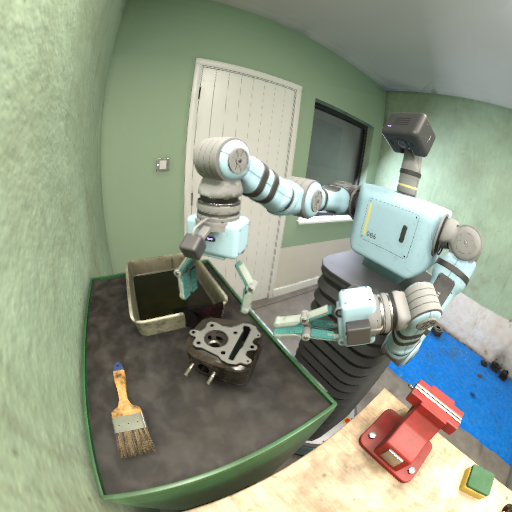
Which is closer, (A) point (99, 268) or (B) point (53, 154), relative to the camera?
(B) point (53, 154)

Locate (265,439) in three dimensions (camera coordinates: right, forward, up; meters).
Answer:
(0.016, 0.294, -0.315)

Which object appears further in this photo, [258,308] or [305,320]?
[258,308]

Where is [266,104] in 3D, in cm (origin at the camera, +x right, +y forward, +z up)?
(7.9, 141.6, 113.9)

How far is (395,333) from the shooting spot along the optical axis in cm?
34.8

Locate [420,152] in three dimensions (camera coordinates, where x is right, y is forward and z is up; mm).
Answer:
(410, 410, 258)

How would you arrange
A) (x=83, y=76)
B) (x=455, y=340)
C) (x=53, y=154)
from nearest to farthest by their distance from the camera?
(x=53, y=154)
(x=83, y=76)
(x=455, y=340)

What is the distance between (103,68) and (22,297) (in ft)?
3.837

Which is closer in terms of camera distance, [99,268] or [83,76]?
[83,76]

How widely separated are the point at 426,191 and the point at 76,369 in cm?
296.0

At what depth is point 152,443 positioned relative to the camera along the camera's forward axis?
0.804 ft

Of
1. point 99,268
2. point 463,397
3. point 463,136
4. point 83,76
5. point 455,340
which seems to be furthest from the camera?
point 455,340

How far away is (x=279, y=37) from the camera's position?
3.811 feet

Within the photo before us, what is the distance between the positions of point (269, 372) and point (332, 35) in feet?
7.481

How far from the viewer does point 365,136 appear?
87.14 inches

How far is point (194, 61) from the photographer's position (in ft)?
3.350

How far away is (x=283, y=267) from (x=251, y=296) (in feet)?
6.261

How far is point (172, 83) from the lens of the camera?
103.6cm

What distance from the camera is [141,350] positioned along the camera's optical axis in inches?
17.13

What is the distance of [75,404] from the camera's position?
0.782 feet

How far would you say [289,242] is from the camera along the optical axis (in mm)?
2136

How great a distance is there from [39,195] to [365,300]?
57.1cm

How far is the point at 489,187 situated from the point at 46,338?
296.3 centimetres
